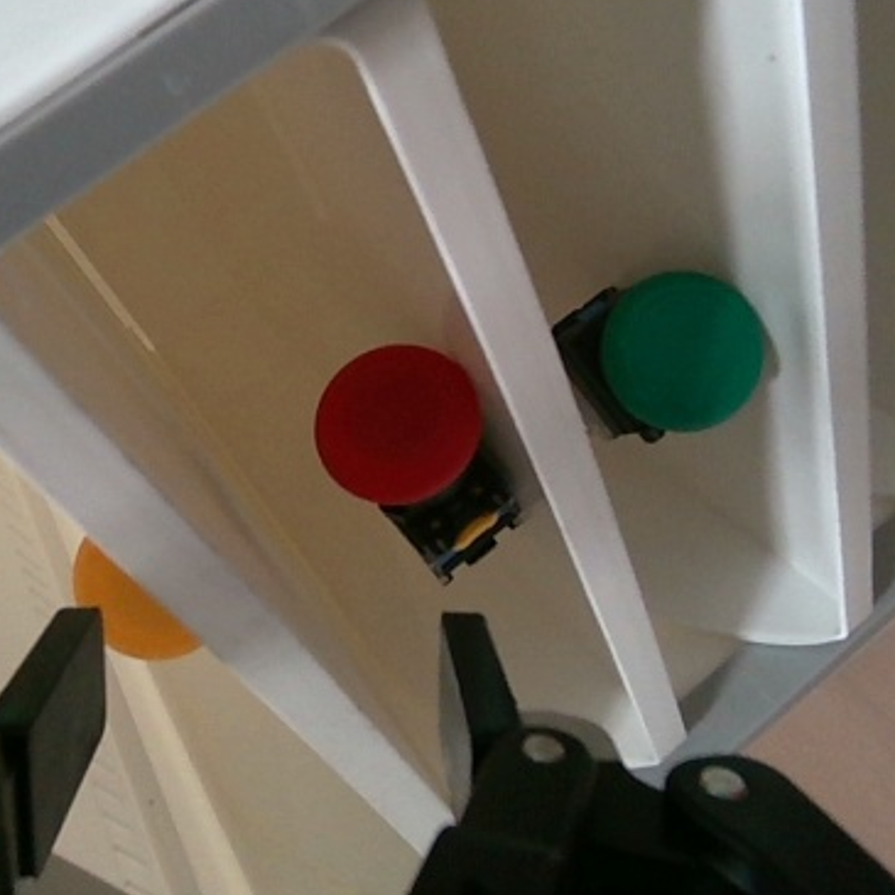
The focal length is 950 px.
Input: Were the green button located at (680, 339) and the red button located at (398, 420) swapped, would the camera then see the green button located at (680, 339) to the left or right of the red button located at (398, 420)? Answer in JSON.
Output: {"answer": "left"}
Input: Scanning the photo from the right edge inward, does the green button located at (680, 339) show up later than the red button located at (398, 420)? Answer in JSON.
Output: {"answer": "no"}
